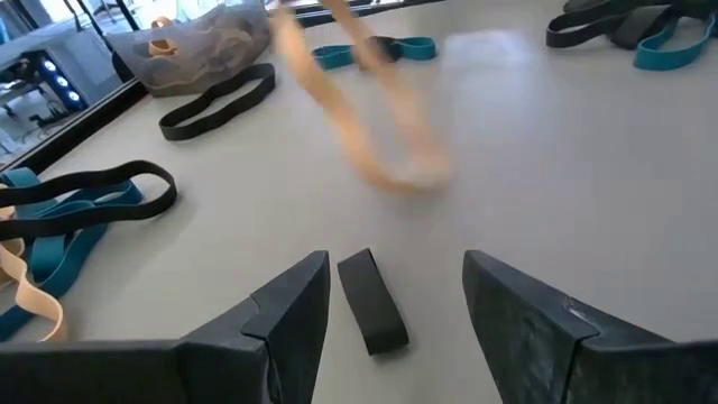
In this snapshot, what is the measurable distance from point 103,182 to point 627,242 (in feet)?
1.20

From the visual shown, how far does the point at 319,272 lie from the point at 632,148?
9.67 inches

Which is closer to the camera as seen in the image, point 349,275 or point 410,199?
point 349,275

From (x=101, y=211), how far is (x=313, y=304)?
0.26 m

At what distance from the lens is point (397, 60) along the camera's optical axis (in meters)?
0.41

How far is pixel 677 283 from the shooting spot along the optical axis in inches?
6.54

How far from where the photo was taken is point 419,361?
6.40 inches

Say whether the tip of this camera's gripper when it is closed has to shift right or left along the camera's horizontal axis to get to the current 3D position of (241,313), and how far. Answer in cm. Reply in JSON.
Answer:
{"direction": "left", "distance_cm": 3.3}

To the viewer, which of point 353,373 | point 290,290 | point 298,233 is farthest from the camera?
point 298,233

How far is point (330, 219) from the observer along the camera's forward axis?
0.792 feet

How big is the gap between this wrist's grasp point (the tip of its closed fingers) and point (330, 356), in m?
0.09

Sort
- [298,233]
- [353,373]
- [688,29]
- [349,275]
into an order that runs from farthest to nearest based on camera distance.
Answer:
[688,29] → [298,233] → [349,275] → [353,373]

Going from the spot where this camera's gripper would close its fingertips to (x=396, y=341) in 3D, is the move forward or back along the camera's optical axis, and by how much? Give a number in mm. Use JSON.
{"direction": "forward", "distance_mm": 52}

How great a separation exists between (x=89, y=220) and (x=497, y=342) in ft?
0.96

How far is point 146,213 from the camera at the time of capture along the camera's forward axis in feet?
0.90

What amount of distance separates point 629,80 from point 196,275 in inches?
14.28

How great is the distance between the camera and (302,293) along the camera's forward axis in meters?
0.08

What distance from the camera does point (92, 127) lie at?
0.42 metres

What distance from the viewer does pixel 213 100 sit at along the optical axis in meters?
0.43

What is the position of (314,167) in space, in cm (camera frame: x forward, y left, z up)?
(28.9, 3.8, 3.0)

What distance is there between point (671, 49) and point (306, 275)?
1.289 ft

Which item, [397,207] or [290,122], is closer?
[397,207]

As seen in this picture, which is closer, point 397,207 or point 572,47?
point 397,207

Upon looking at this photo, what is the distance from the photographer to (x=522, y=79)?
1.079ft

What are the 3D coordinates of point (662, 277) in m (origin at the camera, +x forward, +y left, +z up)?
(0.170, -0.142, -0.034)

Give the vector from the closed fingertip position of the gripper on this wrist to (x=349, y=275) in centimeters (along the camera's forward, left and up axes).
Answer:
(7.7, 1.7, -1.7)

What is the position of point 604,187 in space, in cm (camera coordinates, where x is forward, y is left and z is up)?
(21.7, -14.5, 1.1)
